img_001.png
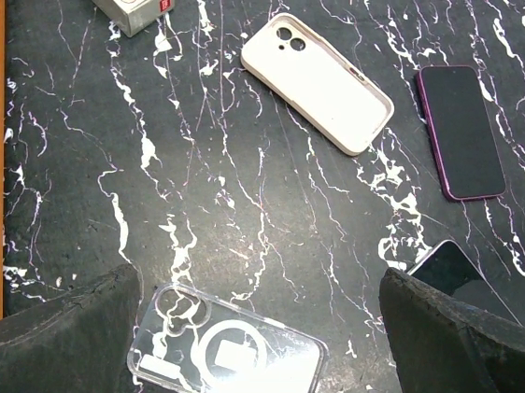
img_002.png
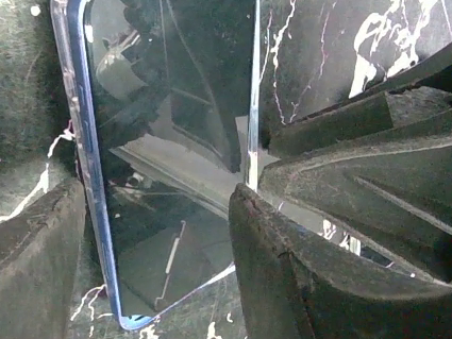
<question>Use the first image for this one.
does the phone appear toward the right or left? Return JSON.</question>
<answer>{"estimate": "right"}</answer>
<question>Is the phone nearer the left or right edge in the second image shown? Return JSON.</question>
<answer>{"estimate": "left"}</answer>
